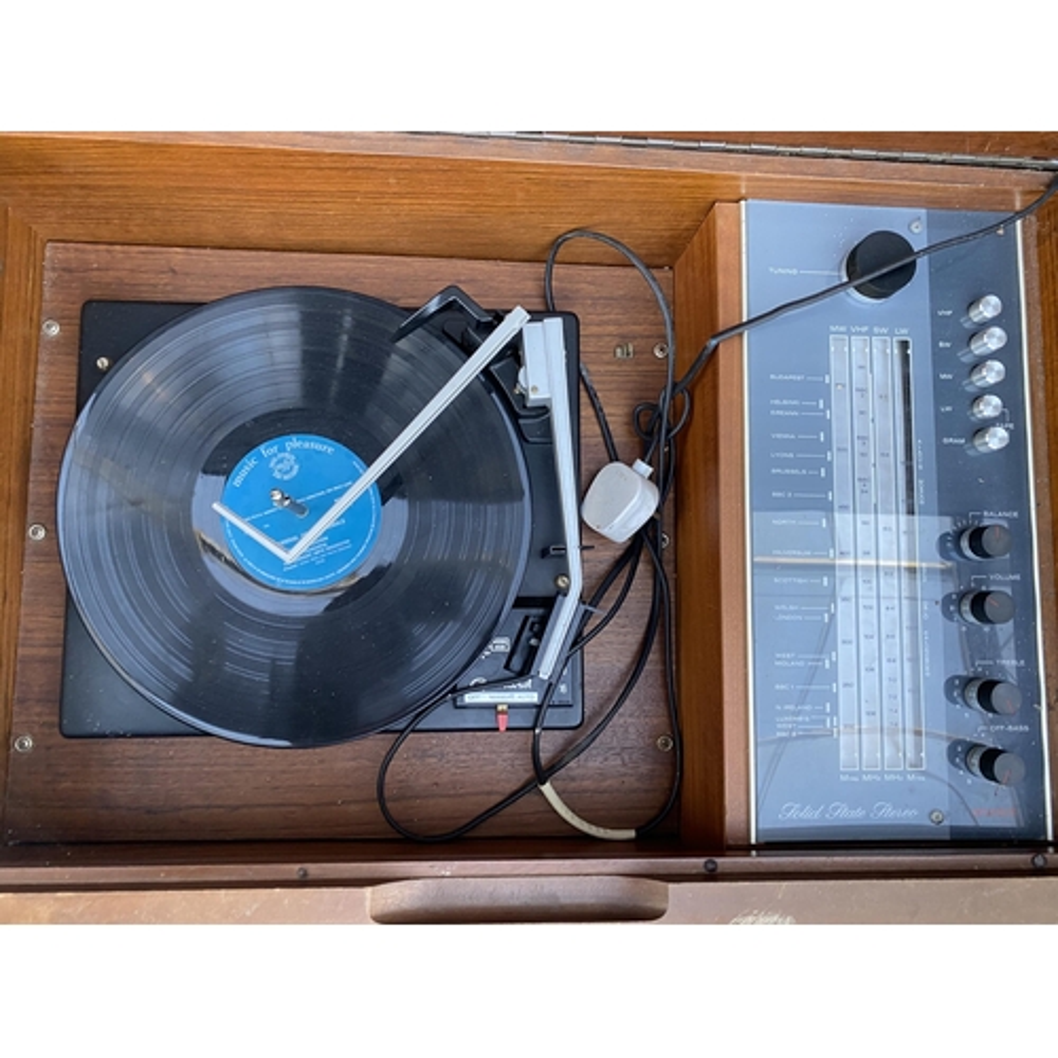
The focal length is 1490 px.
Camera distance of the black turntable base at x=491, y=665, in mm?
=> Roughly 973 mm
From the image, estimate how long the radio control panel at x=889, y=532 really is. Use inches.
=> Roughly 15.7 in
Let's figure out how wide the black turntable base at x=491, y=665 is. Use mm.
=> Roughly 322 mm
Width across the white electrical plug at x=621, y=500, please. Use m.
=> Roughly 0.055 m
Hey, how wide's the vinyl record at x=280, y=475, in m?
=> Roughly 0.296 m
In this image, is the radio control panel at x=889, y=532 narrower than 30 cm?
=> Yep
